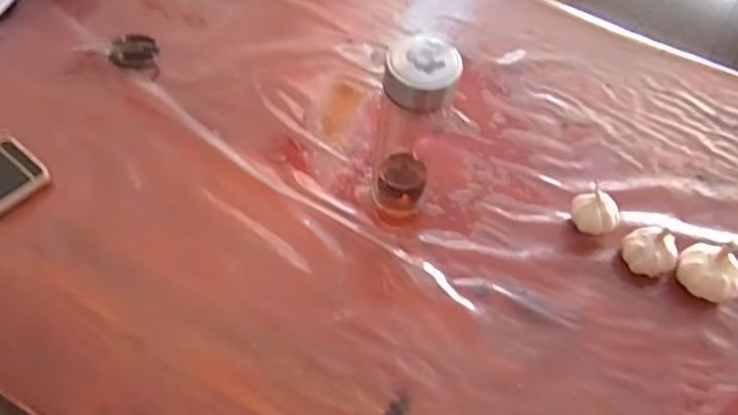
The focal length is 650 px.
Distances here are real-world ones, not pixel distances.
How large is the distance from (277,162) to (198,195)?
9.3cm

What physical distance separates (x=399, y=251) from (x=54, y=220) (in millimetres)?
353

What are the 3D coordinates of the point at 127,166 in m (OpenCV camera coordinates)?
(-0.262, -0.044, 0.710)

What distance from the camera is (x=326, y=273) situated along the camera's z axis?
64.5cm

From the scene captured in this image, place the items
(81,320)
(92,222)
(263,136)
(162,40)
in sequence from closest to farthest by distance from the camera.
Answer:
(81,320)
(92,222)
(263,136)
(162,40)

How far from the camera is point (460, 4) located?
888 mm

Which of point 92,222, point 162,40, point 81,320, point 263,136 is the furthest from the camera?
point 162,40

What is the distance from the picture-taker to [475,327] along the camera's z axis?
24.73 inches

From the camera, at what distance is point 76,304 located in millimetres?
605

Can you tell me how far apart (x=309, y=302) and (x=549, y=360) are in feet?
0.77

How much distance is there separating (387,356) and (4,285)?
0.36 m

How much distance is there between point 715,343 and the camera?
0.64 meters

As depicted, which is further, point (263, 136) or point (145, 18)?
point (145, 18)

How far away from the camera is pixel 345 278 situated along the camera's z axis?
64.4 centimetres

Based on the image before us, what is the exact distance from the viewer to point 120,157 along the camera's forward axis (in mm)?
715

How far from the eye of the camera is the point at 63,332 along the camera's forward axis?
0.59 metres

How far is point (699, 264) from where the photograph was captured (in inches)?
25.80

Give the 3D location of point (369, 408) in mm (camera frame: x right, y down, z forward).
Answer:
(0, 178, 578)

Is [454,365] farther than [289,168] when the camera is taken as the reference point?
No

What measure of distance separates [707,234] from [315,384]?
1.457ft

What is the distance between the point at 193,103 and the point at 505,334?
43.9cm

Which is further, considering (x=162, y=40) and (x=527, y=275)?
(x=162, y=40)

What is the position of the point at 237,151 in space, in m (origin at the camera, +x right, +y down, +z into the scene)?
(-0.146, -0.062, 0.728)
